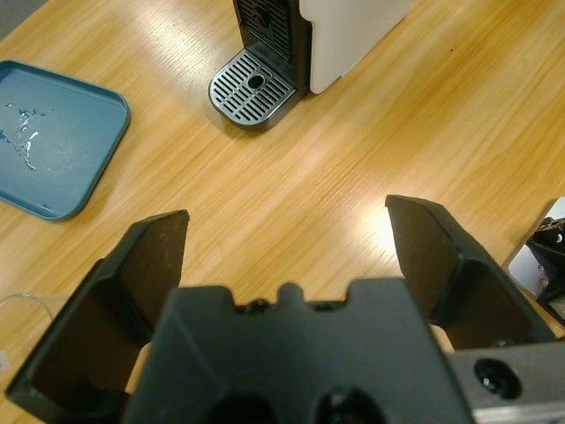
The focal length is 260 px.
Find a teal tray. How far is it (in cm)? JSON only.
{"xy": [48, 136], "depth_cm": 31.6}
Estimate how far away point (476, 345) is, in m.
0.074
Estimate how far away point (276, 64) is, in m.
0.284
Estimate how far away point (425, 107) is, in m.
0.307
